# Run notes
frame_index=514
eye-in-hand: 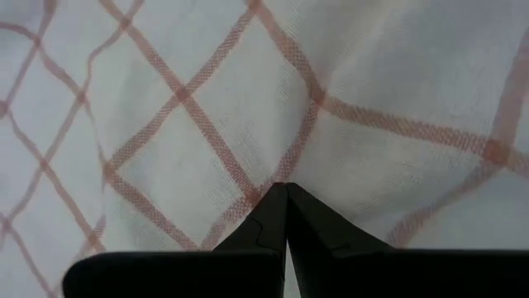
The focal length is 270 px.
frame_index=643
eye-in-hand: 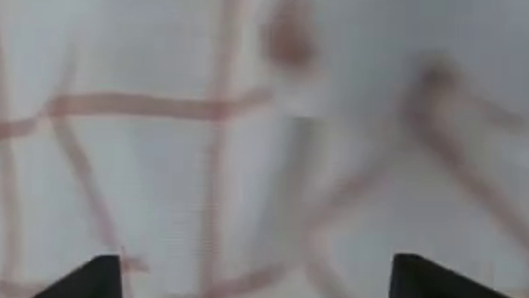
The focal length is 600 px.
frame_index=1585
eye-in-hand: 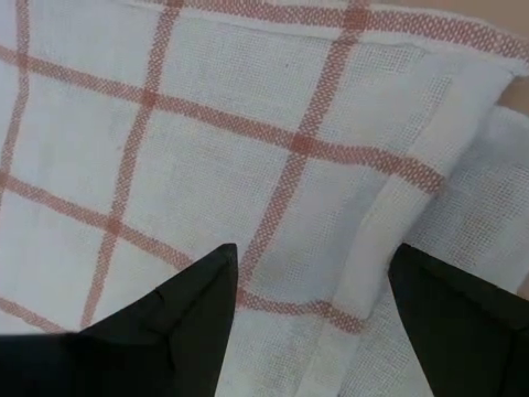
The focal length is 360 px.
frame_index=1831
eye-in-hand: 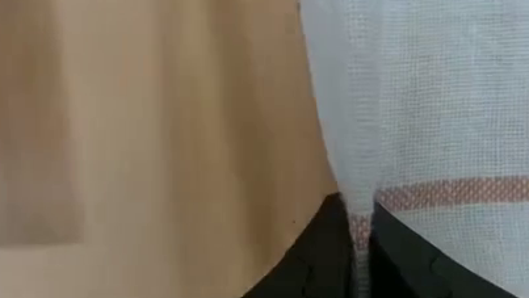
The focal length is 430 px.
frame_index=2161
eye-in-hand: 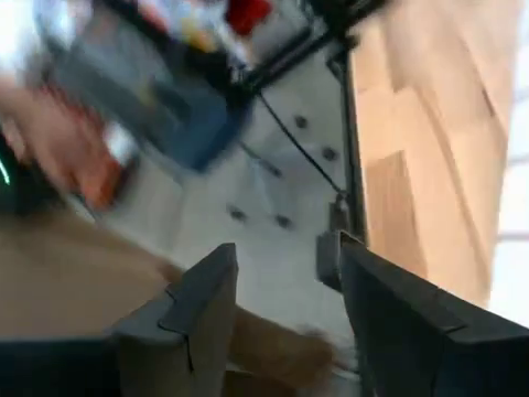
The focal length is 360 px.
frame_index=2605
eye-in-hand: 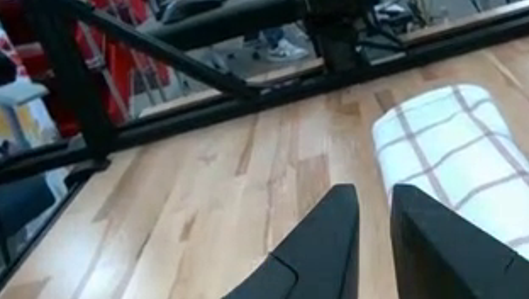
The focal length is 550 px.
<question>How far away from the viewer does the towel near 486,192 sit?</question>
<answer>353 mm</answer>
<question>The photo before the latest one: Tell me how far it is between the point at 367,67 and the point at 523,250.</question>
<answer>335 mm</answer>
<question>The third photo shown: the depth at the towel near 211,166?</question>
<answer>137 mm</answer>
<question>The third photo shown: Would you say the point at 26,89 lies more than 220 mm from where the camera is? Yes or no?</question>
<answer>no</answer>
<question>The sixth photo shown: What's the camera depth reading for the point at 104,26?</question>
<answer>732 mm</answer>
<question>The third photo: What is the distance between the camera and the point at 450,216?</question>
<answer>109 mm</answer>
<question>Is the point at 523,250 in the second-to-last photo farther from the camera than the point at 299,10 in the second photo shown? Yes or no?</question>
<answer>yes</answer>
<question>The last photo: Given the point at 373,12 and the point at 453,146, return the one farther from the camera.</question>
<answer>the point at 373,12</answer>
